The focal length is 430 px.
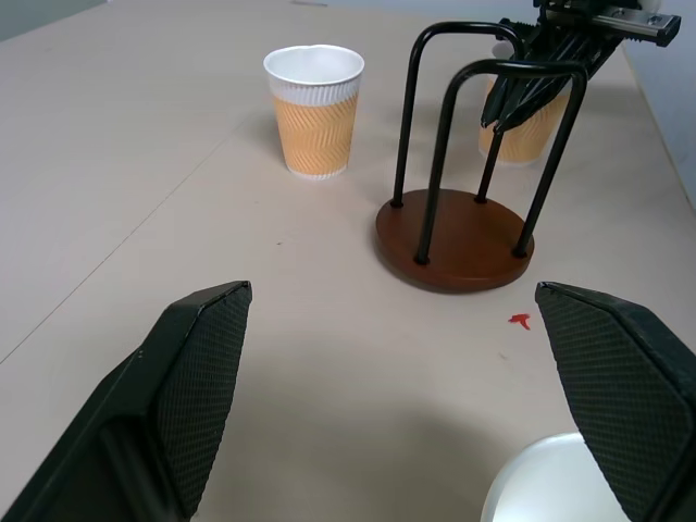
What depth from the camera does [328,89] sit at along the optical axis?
29.3cm

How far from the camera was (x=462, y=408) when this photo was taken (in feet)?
0.701

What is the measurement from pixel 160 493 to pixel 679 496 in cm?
7.6

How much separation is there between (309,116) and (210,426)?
0.869 ft

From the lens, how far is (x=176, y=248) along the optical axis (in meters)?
0.293

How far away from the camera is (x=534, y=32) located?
0.269m

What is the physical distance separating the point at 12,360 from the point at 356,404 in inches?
7.43

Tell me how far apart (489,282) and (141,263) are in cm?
22.2

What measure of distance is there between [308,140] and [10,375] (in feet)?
0.766

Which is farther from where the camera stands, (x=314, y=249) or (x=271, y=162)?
(x=271, y=162)

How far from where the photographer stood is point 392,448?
19.9 centimetres

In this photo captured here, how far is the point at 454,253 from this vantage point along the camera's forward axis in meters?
0.272

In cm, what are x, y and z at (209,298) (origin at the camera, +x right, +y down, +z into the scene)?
(-2.7, 0.7, 8.2)

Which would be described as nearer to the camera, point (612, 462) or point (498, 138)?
point (612, 462)

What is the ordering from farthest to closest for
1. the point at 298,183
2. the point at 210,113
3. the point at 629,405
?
the point at 210,113 > the point at 298,183 > the point at 629,405

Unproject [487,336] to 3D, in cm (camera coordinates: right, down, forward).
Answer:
(7.8, 4.2, 24.3)

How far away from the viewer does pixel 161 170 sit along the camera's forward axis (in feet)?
1.177

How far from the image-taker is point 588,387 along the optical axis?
0.271 ft

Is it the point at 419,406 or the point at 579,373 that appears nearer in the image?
the point at 579,373

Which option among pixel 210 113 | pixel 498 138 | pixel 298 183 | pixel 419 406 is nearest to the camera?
pixel 419 406

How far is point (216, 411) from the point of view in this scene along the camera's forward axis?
8.0 centimetres

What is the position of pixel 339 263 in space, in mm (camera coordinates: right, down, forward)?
(-6, 1, 282)

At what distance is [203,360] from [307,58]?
31.7cm
